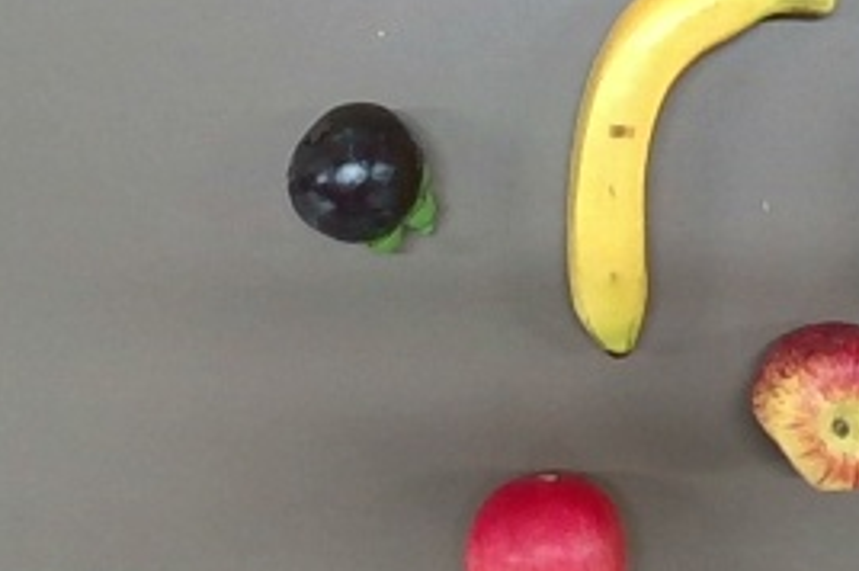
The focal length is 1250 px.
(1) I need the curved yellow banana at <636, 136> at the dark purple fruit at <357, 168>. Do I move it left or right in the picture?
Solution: left
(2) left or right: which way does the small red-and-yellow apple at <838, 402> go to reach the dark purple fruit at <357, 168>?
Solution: left
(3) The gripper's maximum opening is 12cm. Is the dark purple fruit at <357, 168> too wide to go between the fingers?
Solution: no
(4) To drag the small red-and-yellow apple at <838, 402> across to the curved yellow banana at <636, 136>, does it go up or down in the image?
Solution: up
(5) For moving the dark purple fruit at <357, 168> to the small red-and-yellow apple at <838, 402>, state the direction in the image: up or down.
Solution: down
